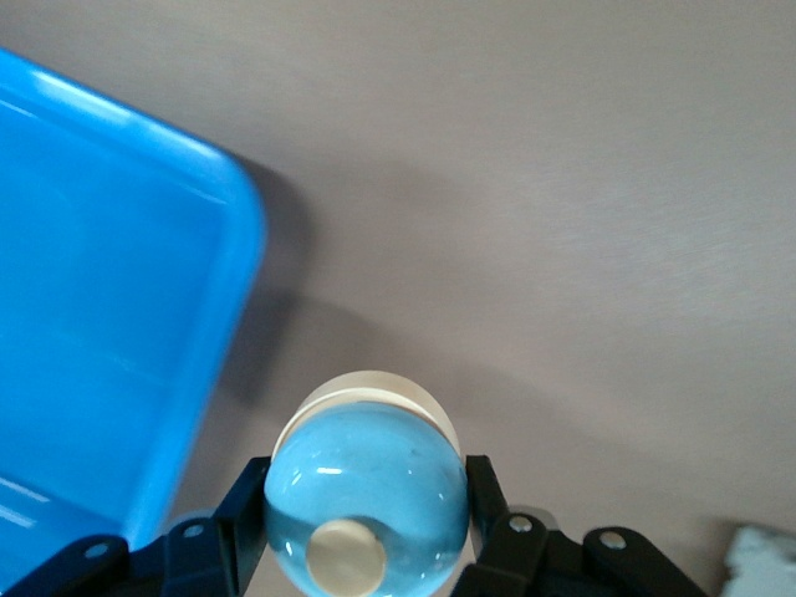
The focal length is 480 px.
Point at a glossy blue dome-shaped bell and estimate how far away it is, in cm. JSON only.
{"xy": [366, 484], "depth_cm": 11.8}
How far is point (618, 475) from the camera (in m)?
0.231
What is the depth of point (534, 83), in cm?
20.2
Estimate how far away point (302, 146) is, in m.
0.216
